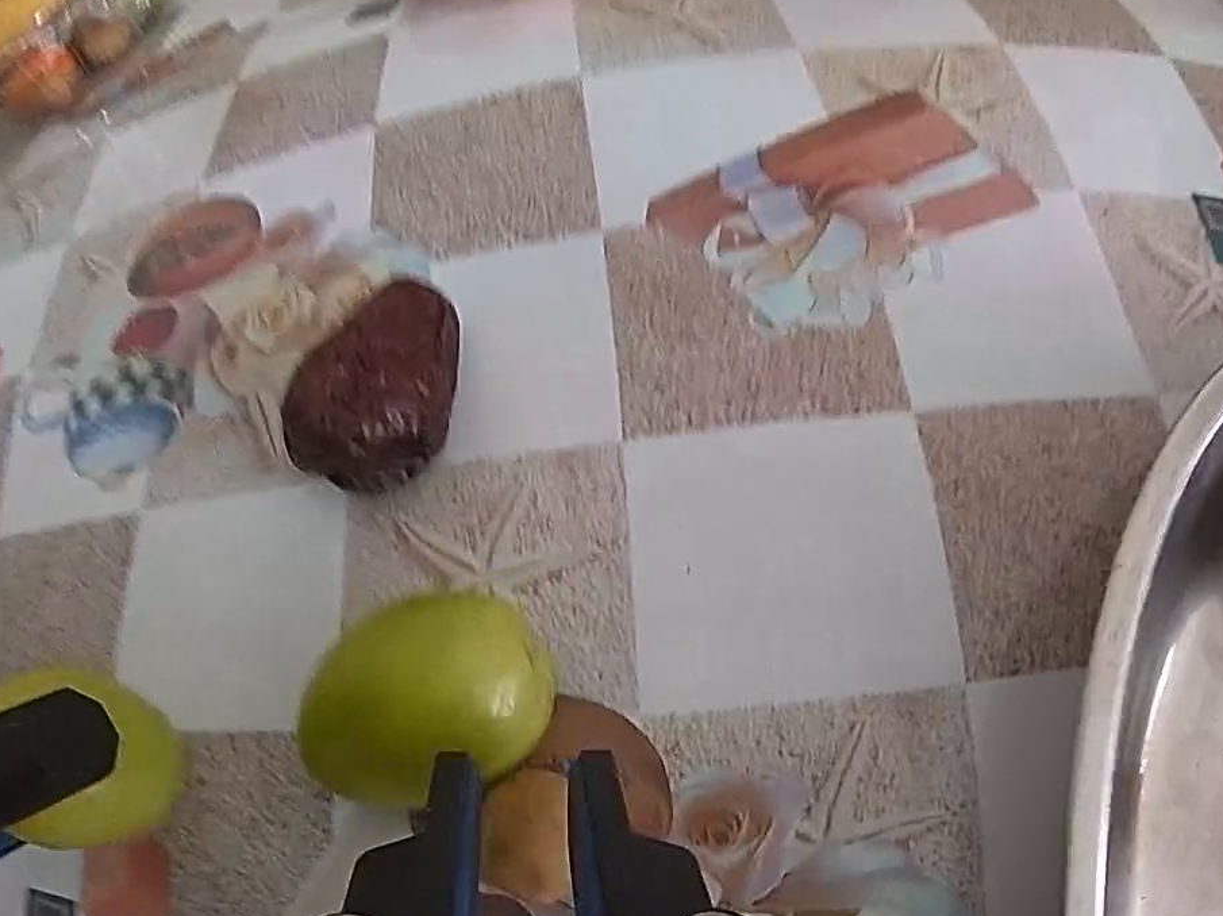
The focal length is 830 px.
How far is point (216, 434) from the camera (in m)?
0.210
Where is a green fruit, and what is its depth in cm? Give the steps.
Location: (437, 674)
Opposite edges: (300, 747), (545, 650)
Apparent size = sqrt((545 - 300)**2 + (747 - 650)**2) = 264 px
True size ~ 4.8 cm
Distance = focal length * true size / apparent size = 830 * 4.8 / 264 = 15.1 cm
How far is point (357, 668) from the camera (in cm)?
14.2
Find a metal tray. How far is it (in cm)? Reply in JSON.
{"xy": [1203, 796], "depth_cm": 11.7}
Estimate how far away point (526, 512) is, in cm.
17.8
